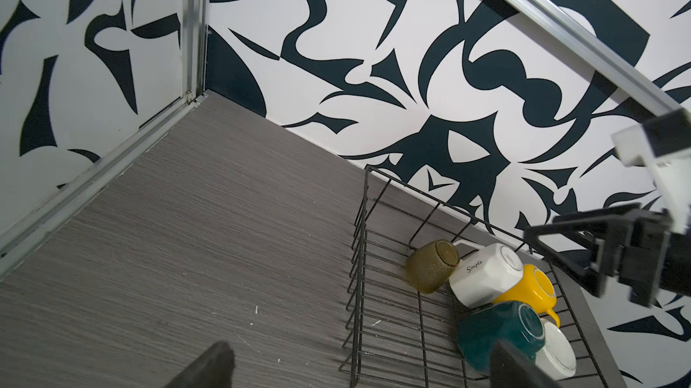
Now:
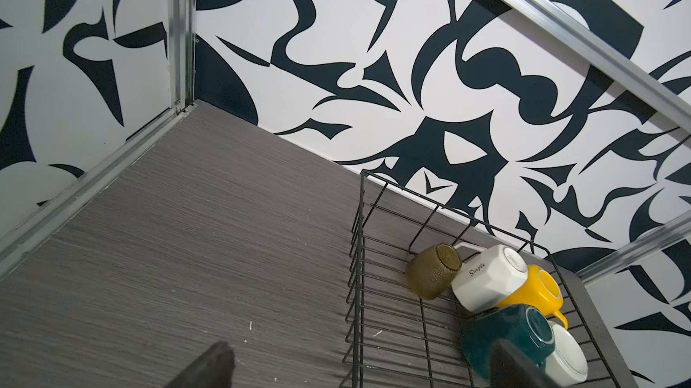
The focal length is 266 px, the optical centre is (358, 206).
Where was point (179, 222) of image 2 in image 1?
[190, 209]
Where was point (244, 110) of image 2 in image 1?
[253, 102]
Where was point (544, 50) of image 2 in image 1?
[550, 54]
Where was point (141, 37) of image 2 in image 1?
[156, 27]
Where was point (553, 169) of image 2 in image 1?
[554, 172]
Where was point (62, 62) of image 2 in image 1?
[83, 51]
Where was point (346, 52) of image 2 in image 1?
[355, 48]
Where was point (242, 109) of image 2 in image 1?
[251, 101]
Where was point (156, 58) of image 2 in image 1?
[169, 49]
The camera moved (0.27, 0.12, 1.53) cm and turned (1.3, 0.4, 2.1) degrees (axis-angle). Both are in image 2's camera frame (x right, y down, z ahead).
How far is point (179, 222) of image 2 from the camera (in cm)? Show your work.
In image 1: (190, 209)
Lens distortion: small
With the camera's turn undone = (190, 209) rotated by (-1.3, -0.4, -2.1) degrees = (188, 221)
Shift in x = 188 − 179 = 9 px, too small to triangulate
Depth by eye ≈ 38.3 cm
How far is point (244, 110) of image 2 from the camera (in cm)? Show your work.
In image 1: (253, 102)
Lens distortion: small
With the camera's turn undone = (253, 102) rotated by (-1.3, -0.4, -2.1) degrees = (248, 113)
Shift in x = 248 − 244 = 4 px, too small to triangulate
Depth by eye ≈ 59.7 cm
